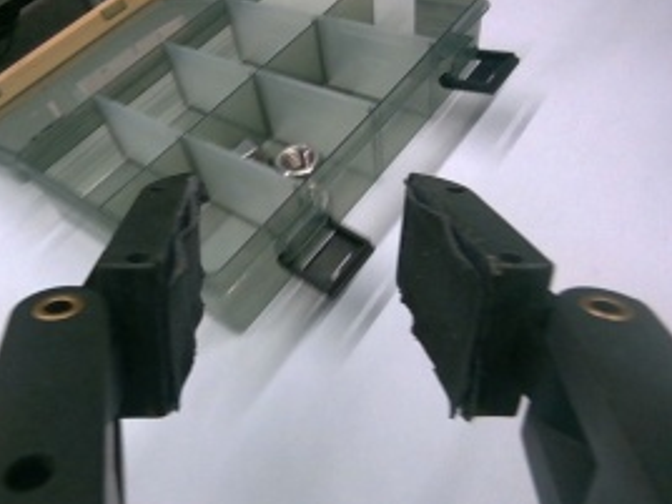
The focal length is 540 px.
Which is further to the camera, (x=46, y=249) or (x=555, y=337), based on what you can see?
(x=46, y=249)

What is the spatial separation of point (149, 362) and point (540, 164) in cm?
20.9

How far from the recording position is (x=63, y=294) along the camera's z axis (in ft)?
0.245

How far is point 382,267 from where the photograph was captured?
0.221 metres

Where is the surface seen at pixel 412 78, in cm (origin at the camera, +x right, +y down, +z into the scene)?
(3.1, -7.3, 23.2)

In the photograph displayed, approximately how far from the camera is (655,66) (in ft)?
0.911

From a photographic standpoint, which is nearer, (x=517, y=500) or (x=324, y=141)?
(x=517, y=500)

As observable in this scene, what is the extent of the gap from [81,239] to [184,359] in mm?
187

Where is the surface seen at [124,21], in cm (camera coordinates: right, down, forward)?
(-15.6, -17.1, 37.9)

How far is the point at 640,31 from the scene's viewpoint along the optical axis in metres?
0.296

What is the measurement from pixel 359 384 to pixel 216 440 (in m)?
0.053

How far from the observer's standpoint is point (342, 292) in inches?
8.48

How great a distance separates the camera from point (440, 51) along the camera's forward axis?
241 mm

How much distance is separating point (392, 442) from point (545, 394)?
10.4 centimetres

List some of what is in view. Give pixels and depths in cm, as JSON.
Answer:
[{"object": "small metal nut", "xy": [294, 159], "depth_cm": 26.0}]

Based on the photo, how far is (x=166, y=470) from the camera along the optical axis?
17.8 centimetres

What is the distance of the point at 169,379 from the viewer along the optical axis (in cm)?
8.4

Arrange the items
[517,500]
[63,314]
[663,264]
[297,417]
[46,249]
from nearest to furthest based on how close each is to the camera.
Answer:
[63,314] → [517,500] → [297,417] → [663,264] → [46,249]
